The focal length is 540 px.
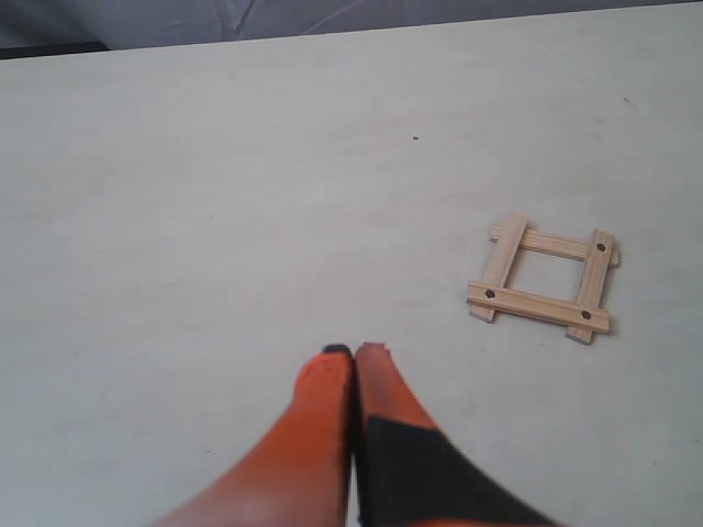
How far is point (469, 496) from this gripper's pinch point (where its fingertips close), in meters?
0.06

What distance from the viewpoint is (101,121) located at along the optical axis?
541 millimetres

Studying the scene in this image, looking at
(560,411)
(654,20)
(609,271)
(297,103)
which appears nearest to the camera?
(560,411)

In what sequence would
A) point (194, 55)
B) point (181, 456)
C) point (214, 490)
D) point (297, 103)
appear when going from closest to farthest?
point (214, 490)
point (181, 456)
point (297, 103)
point (194, 55)

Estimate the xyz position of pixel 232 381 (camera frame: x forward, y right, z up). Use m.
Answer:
(0.390, -0.084, -0.102)

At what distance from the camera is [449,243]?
18.84 inches

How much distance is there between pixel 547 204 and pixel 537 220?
0.02 m

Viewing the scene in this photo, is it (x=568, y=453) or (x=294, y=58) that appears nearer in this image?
(x=568, y=453)

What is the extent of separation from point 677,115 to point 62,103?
66.0 cm

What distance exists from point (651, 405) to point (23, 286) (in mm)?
482

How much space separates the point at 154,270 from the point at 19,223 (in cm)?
12.7

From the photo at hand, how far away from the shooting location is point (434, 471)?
0.232 ft

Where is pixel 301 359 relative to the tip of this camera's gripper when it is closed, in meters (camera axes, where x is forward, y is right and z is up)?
(0.283, -0.037, -0.058)

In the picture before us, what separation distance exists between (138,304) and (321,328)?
0.14 m

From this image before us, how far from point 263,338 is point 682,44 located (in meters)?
0.66

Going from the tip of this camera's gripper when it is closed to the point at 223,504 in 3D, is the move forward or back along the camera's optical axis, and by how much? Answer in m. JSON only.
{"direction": "back", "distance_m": 0.058}

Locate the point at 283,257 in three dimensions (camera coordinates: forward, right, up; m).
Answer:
(0.458, -0.056, -0.016)

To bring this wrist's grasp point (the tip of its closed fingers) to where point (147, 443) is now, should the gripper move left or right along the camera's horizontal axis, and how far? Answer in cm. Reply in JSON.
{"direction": "left", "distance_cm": 13.5}

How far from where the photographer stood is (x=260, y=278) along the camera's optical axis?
44.4 cm

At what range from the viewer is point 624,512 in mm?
353

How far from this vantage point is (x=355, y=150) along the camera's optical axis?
21.33 inches

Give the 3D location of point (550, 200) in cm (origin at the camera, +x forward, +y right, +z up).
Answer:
(51.8, 19.2, 3.7)

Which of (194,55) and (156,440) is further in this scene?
(194,55)

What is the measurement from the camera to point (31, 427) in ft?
1.19

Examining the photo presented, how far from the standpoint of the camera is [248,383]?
0.39 meters

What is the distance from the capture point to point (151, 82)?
582 mm

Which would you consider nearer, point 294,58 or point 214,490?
point 214,490
